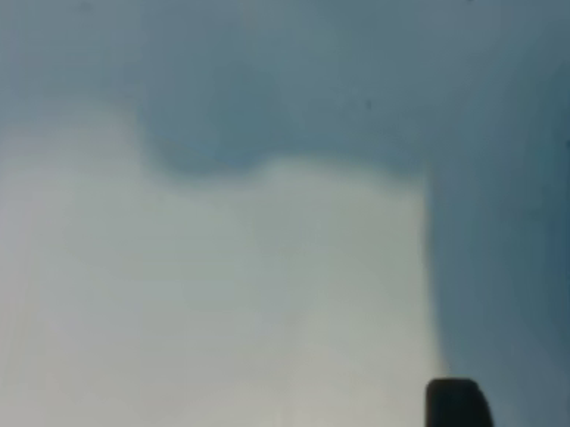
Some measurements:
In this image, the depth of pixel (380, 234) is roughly 0.21 meters.
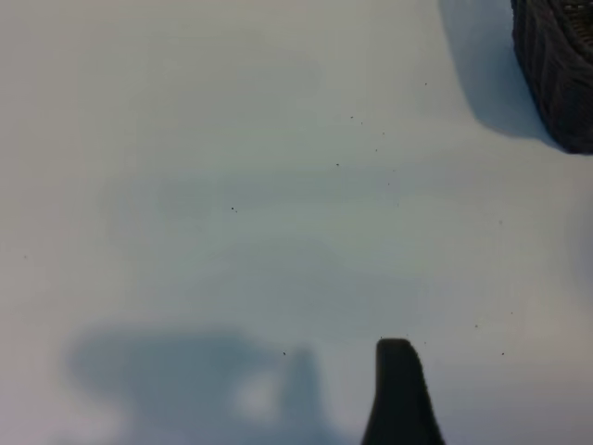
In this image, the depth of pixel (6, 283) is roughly 0.34 meters.
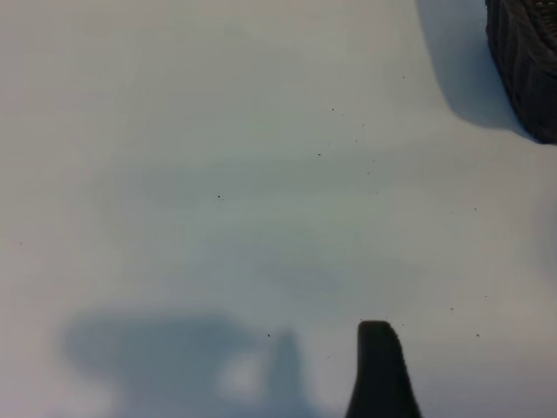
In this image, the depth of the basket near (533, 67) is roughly 0.34 meters.
